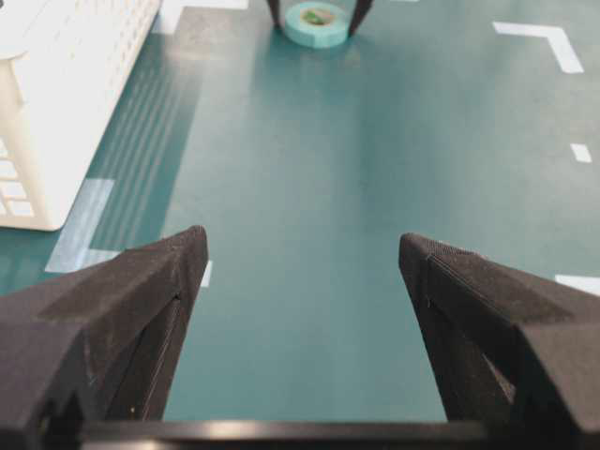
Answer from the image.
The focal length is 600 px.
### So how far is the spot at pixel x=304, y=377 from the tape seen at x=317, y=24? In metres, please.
Straight line: 0.314 metres.

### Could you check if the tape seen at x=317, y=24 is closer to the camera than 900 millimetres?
yep

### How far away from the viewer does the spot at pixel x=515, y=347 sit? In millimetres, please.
It's roughly 92 millimetres from the lens.

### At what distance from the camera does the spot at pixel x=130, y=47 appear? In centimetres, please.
Roughly 43.3 centimetres from the viewpoint.

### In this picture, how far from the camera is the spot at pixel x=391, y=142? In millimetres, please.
About 413 millimetres from the camera.

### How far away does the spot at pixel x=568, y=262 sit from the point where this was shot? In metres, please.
The spot at pixel x=568, y=262 sits about 0.352 metres away.

